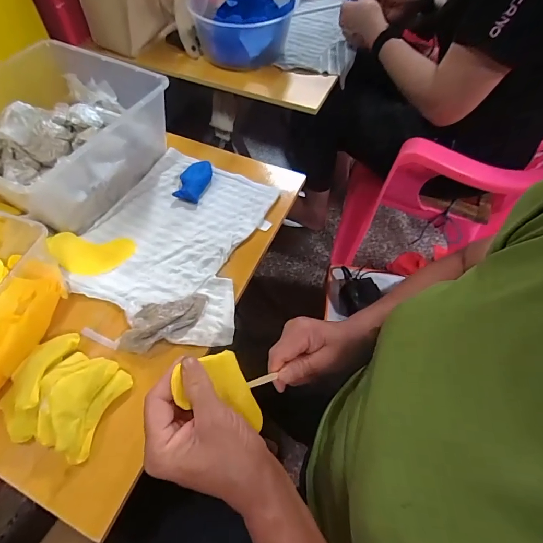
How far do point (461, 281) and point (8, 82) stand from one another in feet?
2.642

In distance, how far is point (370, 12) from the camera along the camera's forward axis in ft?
2.381

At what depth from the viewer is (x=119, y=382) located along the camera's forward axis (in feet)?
1.444

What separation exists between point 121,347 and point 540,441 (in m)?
0.435

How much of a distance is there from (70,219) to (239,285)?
0.914 feet

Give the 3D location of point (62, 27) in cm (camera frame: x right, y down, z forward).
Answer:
(-46.3, -54.0, 76.5)

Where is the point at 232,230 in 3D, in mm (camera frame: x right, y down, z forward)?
(-65, -67, 587)

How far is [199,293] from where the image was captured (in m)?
0.522

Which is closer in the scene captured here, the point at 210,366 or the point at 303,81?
the point at 210,366

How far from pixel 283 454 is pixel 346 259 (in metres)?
0.508

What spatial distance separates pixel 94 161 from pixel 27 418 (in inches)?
14.09

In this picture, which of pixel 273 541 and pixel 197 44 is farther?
pixel 197 44

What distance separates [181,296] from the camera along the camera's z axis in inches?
20.41

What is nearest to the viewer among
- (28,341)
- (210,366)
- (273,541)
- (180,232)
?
(273,541)

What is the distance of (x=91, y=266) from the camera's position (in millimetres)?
527

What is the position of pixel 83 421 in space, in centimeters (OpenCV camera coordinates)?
(-22.0, 17.5, 40.8)

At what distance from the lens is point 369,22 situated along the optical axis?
722 mm

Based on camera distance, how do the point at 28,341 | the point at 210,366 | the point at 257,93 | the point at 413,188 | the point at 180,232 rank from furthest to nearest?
1. the point at 413,188
2. the point at 257,93
3. the point at 180,232
4. the point at 28,341
5. the point at 210,366

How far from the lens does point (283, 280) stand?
113.2cm

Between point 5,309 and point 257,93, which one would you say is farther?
point 257,93

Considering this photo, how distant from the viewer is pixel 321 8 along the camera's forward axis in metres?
0.919

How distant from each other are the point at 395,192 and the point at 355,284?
249 mm

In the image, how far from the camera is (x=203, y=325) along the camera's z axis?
1.627 ft
